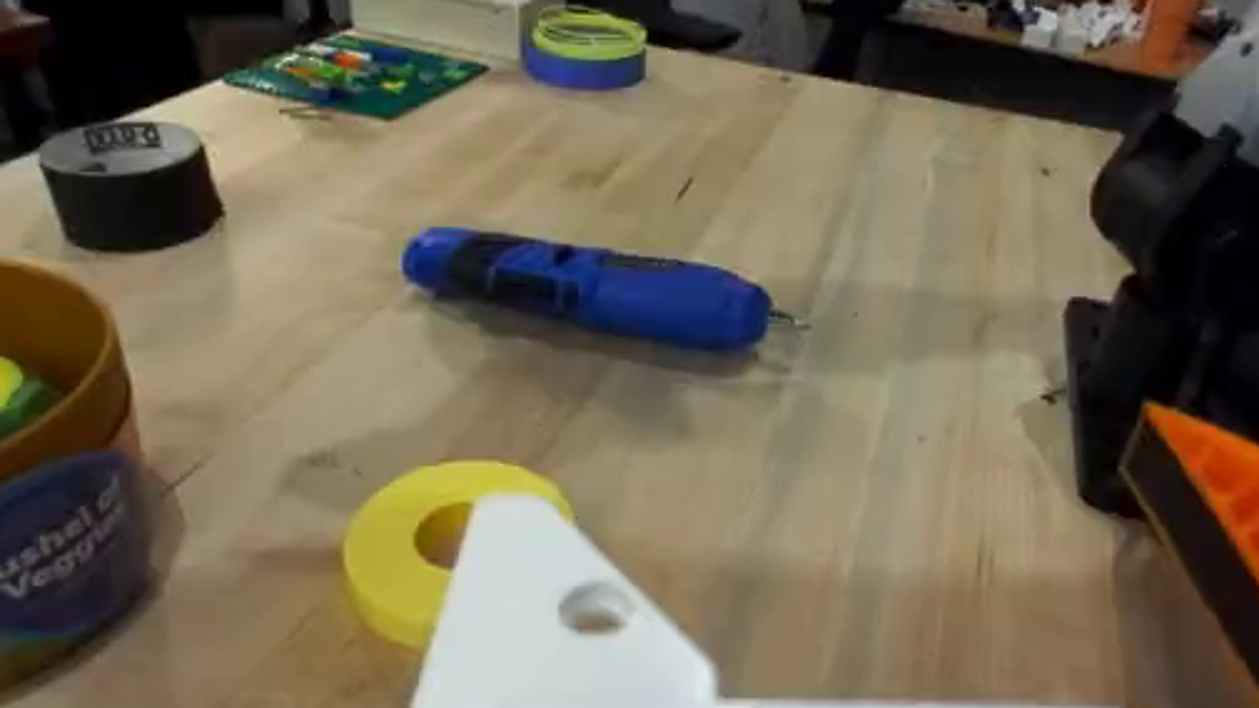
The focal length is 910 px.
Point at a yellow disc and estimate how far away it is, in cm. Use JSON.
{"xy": [432, 539], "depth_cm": 36.4}
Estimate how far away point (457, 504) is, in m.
0.37
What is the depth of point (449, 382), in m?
0.46
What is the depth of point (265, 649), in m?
0.32
